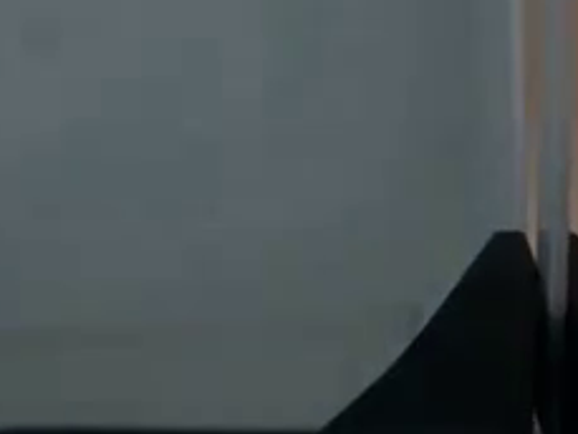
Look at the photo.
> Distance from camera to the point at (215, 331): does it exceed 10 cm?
yes
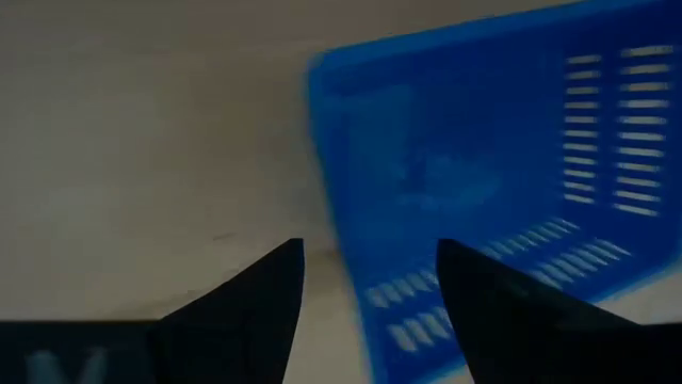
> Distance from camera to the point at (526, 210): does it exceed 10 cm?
yes
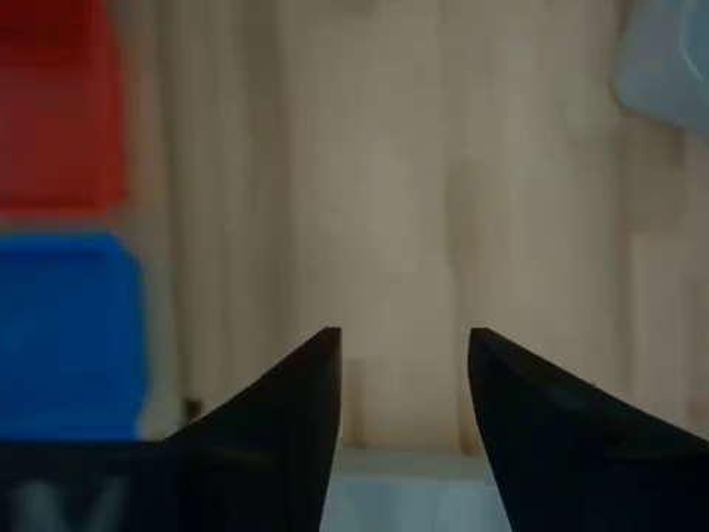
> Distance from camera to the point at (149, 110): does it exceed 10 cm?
yes
